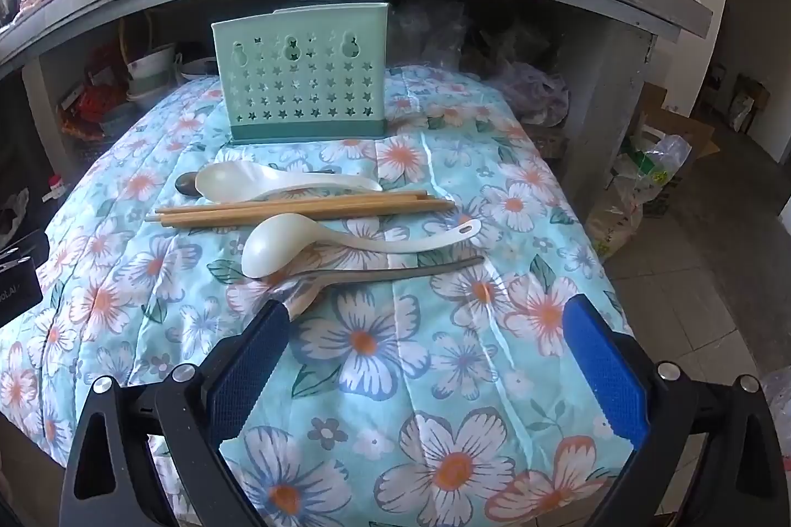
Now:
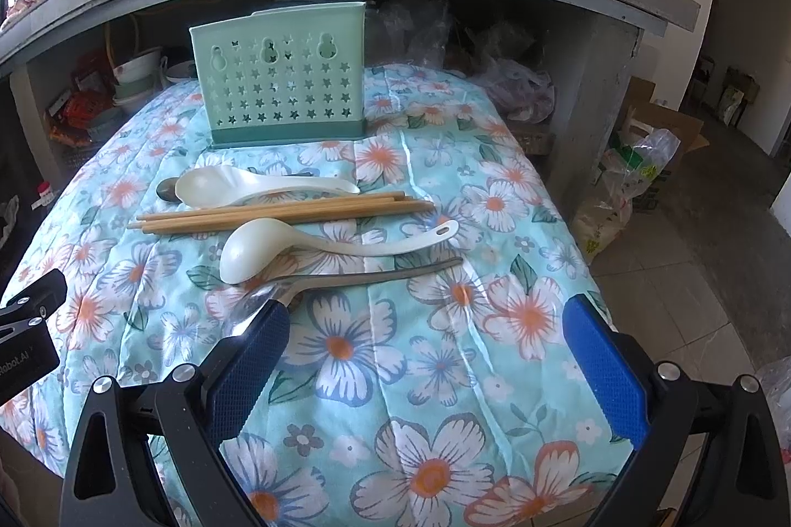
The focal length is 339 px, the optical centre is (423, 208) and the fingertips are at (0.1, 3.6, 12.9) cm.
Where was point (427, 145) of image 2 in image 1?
[447, 146]
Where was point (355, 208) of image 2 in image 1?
[378, 205]
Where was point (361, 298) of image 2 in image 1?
[385, 293]
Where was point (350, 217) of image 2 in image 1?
[373, 214]
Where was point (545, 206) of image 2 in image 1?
[562, 208]
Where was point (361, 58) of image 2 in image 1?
[383, 58]
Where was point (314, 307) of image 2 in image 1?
[339, 301]
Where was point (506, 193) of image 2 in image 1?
[525, 194]
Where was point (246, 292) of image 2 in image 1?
[269, 286]
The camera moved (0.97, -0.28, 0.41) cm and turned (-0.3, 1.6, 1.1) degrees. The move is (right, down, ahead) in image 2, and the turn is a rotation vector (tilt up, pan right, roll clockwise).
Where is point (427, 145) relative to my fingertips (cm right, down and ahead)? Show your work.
Match in image 1: (447, 146)
Lens distortion: small
Without the rotation = (447, 146) rotated by (0.3, -1.6, -1.1) degrees = (436, 144)
Disparity in x = 436 - 427 = 9 px, too small to triangulate
Estimated depth: about 34.7 cm
Right of the camera = (x - centre x) * depth / focal length = (427 - 423) * 34.7 / 339 = 0.4 cm
Down from the camera = (y - centre y) * depth / focal length = (145 - 208) * 34.7 / 339 = -6.4 cm
Offset = (right, down, depth) - fingertips = (0.4, -6.4, 34.7) - (0.1, 3.6, 12.9) = (0.3, -10.0, 21.8) cm
Between the fingers? no
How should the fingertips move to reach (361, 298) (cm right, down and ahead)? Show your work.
Match in image 1: (385, 293)
Lens distortion: too large to triangulate
Estimated depth: about 19.9 cm
Right of the camera: about -3.8 cm
Down from the camera: about 5.5 cm
Offset = (right, down, depth) - fingertips = (-3.8, 5.5, 19.9) - (0.1, 3.6, 12.9) = (-3.9, 1.9, 7.0) cm
Between the fingers? no
